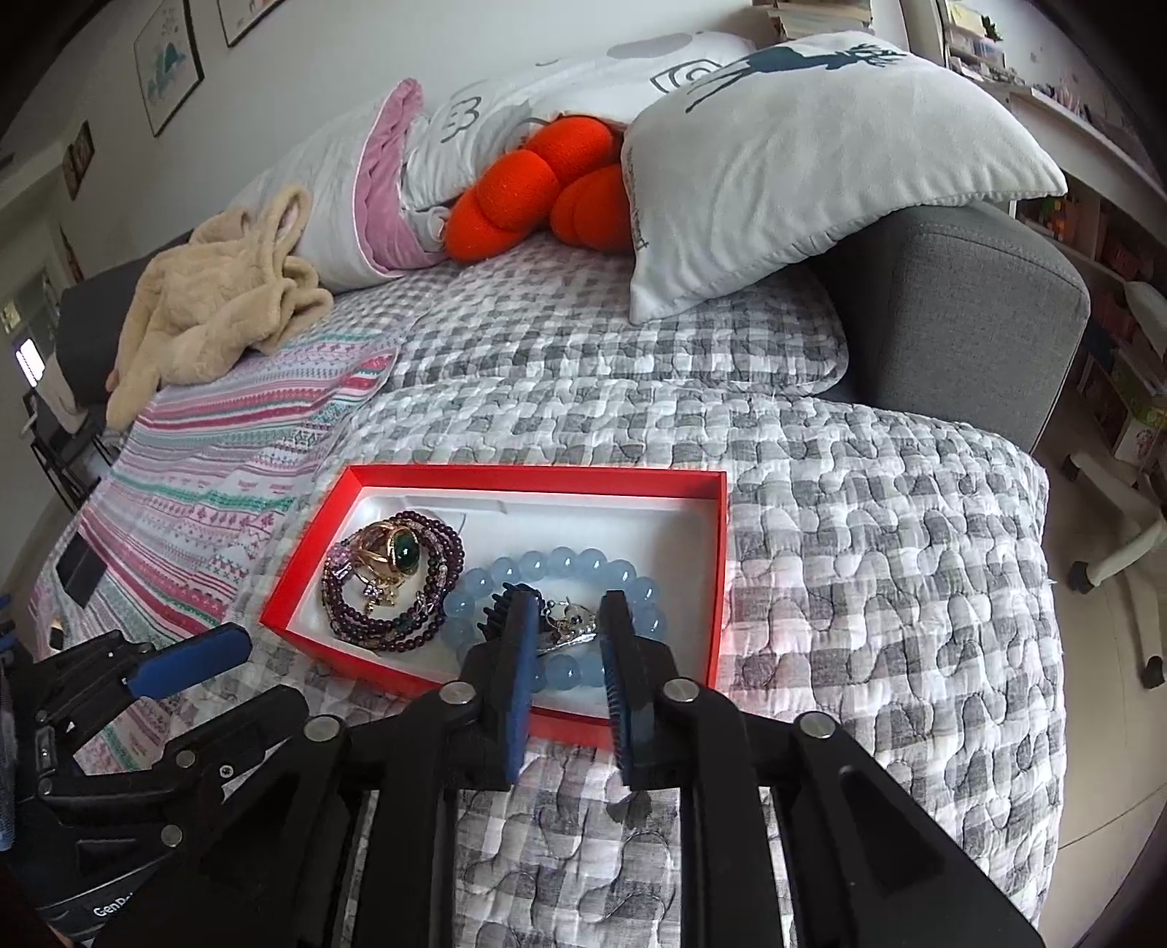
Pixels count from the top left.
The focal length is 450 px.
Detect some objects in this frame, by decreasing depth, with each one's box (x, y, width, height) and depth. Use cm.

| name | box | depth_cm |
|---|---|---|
| orange knot cushion | [445, 116, 187, 147] | 52.9 |
| green gemstone ring | [350, 519, 71, 83] | 17.3 |
| red and white box | [260, 465, 467, 282] | 16.4 |
| dark purple bead bracelet | [321, 510, 144, 143] | 16.1 |
| light blue bead bracelet | [438, 546, 229, 146] | 13.4 |

